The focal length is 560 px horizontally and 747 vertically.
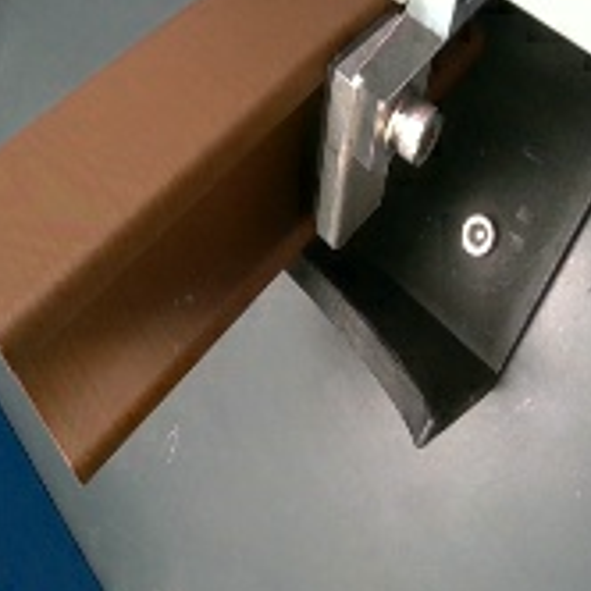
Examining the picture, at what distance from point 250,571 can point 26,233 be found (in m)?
0.172

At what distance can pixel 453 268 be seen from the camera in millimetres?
186

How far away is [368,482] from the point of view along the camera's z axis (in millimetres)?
209

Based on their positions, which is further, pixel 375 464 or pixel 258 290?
pixel 375 464

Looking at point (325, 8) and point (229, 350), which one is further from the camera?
point (229, 350)

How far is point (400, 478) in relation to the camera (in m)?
0.203

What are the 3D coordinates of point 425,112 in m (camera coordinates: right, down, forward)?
(0.027, -0.029, 0.118)

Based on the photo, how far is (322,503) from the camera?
218mm

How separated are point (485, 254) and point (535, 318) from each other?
2.2 cm

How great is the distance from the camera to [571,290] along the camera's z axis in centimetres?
17.5

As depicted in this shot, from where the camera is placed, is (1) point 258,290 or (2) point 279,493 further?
(2) point 279,493

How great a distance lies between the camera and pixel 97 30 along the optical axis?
28.0 centimetres

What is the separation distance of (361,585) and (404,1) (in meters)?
0.156

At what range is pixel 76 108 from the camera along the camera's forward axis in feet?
0.348

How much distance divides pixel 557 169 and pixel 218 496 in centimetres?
16.3

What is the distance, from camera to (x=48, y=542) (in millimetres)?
279

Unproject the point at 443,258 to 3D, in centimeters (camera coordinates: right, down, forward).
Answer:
(4.9, -0.9, 18.7)

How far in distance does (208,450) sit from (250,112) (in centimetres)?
16.1

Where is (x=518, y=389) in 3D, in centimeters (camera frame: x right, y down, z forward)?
(7.1, 2.3, 18.3)

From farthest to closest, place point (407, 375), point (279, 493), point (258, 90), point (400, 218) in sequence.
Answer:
point (279, 493), point (400, 218), point (407, 375), point (258, 90)

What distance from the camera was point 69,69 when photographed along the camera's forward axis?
0.957 feet

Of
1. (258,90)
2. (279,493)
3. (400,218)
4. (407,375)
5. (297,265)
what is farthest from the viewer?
(279,493)

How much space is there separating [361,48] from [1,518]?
0.256 meters
